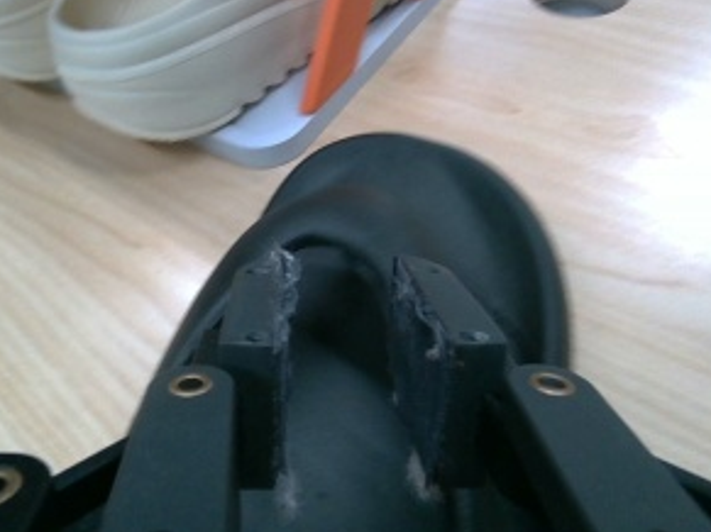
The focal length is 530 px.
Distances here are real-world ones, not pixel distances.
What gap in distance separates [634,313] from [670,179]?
67 mm

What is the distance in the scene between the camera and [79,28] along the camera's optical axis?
0.223m

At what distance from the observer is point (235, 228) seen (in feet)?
0.728

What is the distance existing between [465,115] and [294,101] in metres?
0.080

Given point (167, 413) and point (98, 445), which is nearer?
point (167, 413)

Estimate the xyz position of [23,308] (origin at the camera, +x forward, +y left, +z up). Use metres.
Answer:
(0.205, 0.137, -0.018)

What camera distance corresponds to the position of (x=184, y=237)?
0.221 metres

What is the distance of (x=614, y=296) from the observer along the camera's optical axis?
19.5 centimetres

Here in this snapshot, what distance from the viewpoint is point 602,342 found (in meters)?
0.184

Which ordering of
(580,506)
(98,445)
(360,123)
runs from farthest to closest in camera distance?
(360,123) → (98,445) → (580,506)

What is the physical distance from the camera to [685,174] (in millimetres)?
225

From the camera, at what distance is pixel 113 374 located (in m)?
0.186

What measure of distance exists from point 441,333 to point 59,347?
0.572 feet

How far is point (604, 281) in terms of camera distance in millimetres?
198

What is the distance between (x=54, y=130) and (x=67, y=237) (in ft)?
0.268

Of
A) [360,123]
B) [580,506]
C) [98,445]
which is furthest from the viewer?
[360,123]

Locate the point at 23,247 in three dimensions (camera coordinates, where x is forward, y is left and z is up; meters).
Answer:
(0.224, 0.150, 0.008)

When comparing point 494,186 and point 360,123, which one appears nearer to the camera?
point 494,186

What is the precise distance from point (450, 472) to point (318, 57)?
19.7cm

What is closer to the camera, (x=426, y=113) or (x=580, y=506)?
(x=580, y=506)

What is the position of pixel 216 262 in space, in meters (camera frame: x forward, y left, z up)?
(0.213, 0.057, 0.001)

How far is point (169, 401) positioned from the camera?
0.212 feet

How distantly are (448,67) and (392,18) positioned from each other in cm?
4.2
